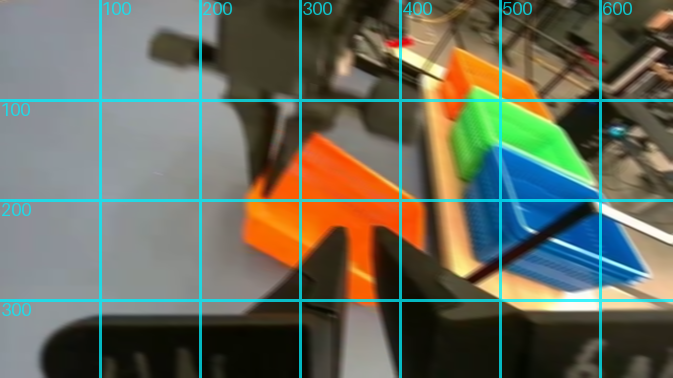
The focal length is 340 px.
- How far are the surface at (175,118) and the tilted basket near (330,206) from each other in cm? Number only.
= 18.3
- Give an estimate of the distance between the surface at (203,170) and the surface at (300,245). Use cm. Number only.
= 13.5
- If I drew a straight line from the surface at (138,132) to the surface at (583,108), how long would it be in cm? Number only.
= 362.2
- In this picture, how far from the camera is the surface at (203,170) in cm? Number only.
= 32.4
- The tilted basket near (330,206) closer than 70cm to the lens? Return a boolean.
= true
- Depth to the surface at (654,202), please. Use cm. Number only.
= 282.4
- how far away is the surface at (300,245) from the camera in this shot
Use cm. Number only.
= 25.0
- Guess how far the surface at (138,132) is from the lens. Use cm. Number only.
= 32.0
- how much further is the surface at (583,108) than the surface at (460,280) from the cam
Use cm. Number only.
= 291.5
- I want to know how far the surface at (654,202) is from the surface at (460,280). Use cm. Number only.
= 380.7
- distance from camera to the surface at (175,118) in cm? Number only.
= 35.0
